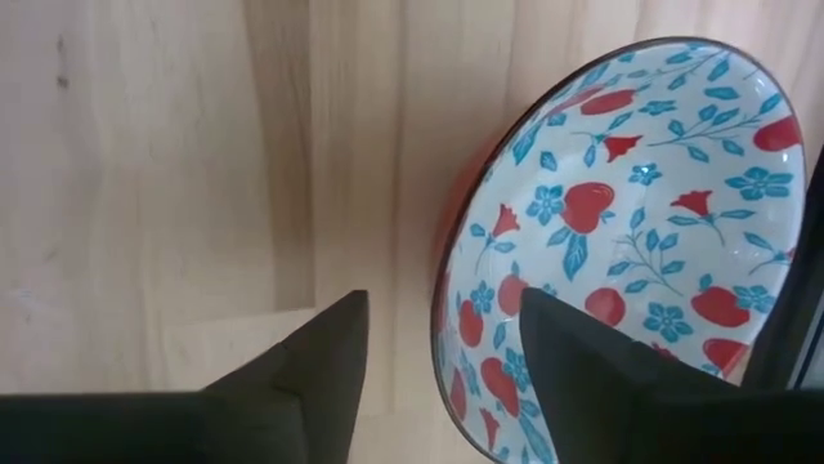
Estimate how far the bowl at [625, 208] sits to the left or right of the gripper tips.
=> Looks like 6.6cm right.
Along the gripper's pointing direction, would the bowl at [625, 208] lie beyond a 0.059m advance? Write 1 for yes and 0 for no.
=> 0
